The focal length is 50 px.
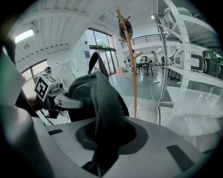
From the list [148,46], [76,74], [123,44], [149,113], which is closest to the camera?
[149,113]

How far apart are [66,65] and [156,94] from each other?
3.313m

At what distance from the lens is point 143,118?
0.958 m

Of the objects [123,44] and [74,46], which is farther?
[123,44]

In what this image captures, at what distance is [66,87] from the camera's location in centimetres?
176.6

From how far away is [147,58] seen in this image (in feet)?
11.608

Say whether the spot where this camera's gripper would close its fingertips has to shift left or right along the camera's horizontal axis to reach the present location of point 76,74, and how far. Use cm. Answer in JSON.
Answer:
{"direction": "left", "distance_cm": 165.4}

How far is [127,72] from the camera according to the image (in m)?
4.475

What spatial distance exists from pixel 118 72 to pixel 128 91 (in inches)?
162.99

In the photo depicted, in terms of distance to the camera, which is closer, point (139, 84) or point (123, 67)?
point (139, 84)

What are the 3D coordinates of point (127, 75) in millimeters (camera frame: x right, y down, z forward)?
(1074, -1002, 3587)

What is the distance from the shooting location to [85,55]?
260.0cm

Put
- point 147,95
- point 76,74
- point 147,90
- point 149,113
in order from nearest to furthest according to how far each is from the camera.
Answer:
1. point 149,113
2. point 147,95
3. point 147,90
4. point 76,74

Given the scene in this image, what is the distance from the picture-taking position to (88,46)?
8.660 feet

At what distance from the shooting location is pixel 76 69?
2.111m

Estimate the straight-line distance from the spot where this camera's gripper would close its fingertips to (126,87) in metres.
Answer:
1.941

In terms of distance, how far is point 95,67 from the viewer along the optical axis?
10.922 ft

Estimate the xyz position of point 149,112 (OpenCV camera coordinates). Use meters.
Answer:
(0.884, 0.549, 1.031)

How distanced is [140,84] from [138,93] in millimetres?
626

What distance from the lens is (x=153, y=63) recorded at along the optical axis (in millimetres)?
2166

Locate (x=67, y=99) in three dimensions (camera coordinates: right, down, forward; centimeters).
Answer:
(-13.8, 3.0, 13.0)

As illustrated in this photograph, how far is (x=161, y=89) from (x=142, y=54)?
547.6 centimetres

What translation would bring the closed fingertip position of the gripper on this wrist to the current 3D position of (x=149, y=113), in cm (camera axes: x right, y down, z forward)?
(87.7, 50.8, 91.6)

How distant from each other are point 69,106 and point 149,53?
691.7 cm

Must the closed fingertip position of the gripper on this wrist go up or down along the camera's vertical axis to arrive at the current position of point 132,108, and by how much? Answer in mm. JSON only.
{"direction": "down", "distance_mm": 460}

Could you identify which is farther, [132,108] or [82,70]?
[82,70]

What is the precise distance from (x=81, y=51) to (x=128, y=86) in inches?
125.47
